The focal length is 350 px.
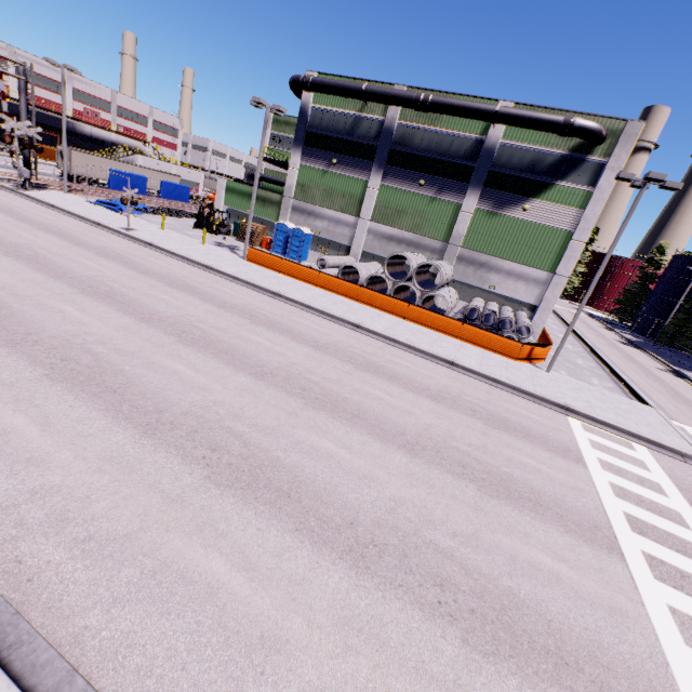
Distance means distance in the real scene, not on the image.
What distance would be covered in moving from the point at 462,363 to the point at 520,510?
875cm

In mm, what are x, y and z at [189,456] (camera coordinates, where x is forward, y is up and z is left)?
(6984, -2237, 3154)

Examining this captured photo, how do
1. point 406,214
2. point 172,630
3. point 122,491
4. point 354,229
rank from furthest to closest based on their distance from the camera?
point 354,229, point 406,214, point 122,491, point 172,630

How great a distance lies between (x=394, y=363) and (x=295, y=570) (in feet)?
33.2

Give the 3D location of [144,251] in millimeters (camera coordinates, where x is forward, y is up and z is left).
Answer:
(20984, 5738, 12230)

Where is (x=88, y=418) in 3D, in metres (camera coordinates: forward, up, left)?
(7.20, -1.52, 5.37)

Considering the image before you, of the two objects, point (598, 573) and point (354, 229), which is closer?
point (598, 573)

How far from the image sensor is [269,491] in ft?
22.0

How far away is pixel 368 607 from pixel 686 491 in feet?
40.1

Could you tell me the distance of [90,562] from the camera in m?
4.76

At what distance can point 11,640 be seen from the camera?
3797 mm

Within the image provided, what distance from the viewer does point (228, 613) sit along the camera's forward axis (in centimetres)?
464

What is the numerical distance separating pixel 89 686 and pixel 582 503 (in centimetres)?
1043

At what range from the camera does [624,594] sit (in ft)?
22.0

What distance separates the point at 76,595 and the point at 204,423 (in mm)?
3904

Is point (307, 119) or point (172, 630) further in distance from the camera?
point (307, 119)

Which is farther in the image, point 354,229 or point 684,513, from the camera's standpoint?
point 354,229

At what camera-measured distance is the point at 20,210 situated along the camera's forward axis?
2225cm

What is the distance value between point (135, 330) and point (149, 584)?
873 cm

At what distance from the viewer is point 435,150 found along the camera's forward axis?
1058 inches

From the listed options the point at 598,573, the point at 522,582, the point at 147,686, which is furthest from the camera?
the point at 598,573

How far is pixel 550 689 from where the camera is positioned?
483 cm

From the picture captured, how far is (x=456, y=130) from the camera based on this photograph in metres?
25.9
